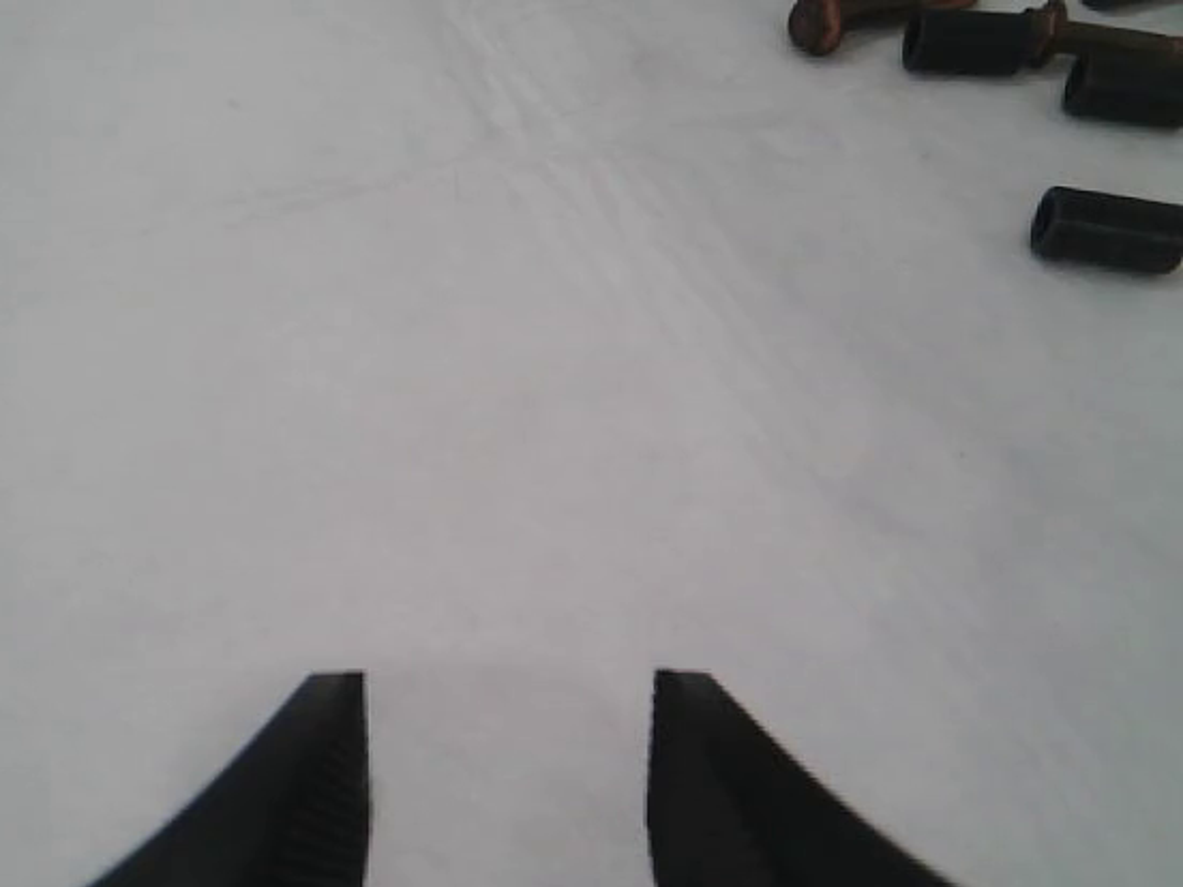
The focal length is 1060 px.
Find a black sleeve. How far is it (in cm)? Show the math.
Location: (1106, 228)
Opposite edges: (1102, 268), (1113, 196)
Span in pixels = √((1113 − 1102)² + (268 − 196)²) = 73 px
Physical span ≈ 1.8 cm
Distance from the camera = focal length × physical span / span in pixels = 1060 × 1.8 / 73 = 26.1 cm
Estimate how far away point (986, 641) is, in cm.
21.3
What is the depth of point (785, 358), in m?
0.259
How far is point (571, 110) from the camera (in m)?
0.319
